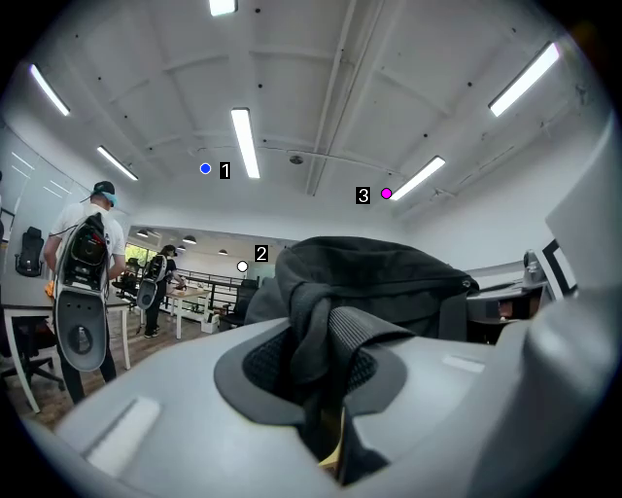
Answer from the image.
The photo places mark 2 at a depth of 5.32 m.
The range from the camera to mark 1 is 3.11 m.
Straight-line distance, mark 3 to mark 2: 5.34 m.
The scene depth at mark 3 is 3.29 m.
